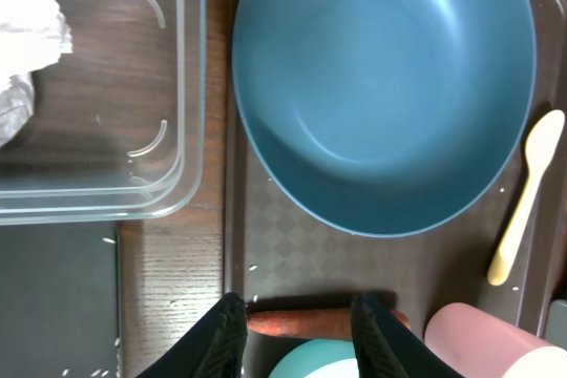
Horizontal centring requires the dark-blue bowl at (384,84) to move toward the left.
The vertical direction in the image that takes the gripper away from the carrot is up.
To get to the spot where the yellow spoon at (546,132) is, the dark-blue bowl at (384,84) should go, by the camera's axes, 15.1 centimetres right, 2.8 centimetres down and 4.3 centimetres forward.
